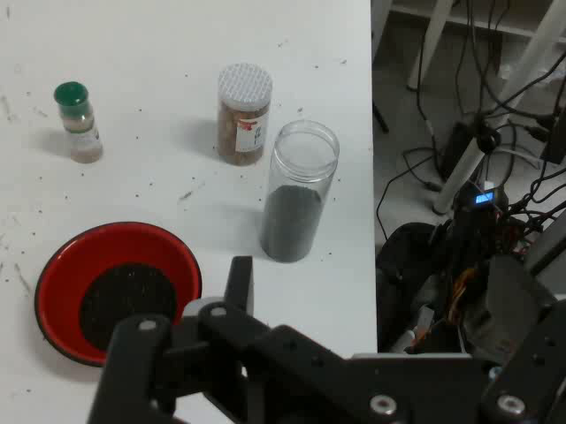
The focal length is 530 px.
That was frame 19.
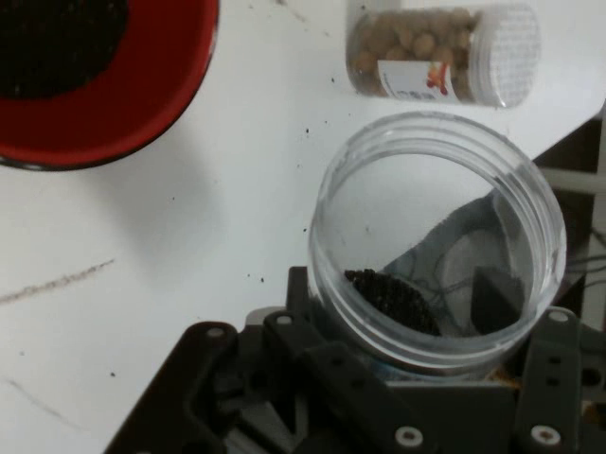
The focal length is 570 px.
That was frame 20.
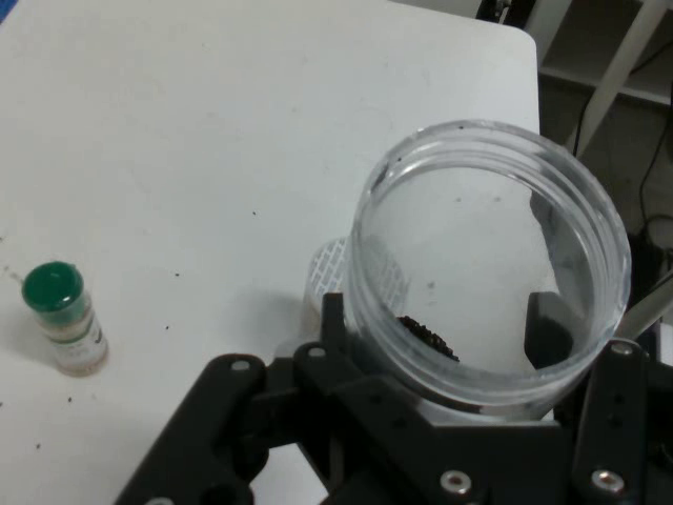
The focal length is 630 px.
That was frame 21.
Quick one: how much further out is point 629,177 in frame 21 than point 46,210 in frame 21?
By about 89.1 cm.
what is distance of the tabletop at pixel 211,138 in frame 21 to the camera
Looks like 63.7 cm.
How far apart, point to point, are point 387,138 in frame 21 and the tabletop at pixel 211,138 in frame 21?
That's roughly 18.1 cm.
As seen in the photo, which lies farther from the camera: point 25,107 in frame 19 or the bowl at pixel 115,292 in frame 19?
Point 25,107 in frame 19, I'd say.
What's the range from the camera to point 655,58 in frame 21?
121.6 cm, roughly.
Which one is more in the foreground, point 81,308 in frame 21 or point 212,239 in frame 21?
That's point 81,308 in frame 21.
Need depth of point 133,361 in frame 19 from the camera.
Depth: 11.4 cm.
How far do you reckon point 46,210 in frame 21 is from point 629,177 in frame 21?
Close to 128.5 cm.
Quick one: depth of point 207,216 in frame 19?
It's roughly 65.6 cm from the lens.
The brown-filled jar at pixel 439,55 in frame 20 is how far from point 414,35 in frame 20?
The distance is about 2.7 cm.
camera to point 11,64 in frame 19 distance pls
It's roughly 76.0 cm from the lens.
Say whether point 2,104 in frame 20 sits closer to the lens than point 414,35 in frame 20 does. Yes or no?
Yes.
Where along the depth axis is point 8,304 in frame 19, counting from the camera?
I'd estimate 56.8 cm.
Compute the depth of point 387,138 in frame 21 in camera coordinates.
I'd estimate 66.8 cm.
